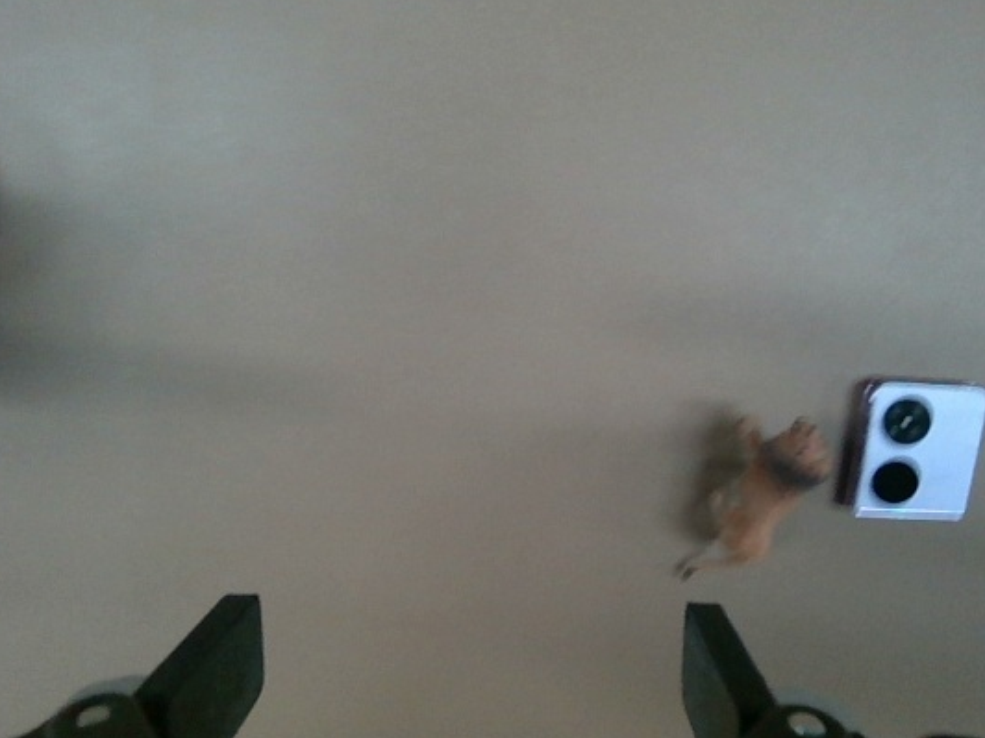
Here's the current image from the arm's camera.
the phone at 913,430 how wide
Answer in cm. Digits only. 7.8
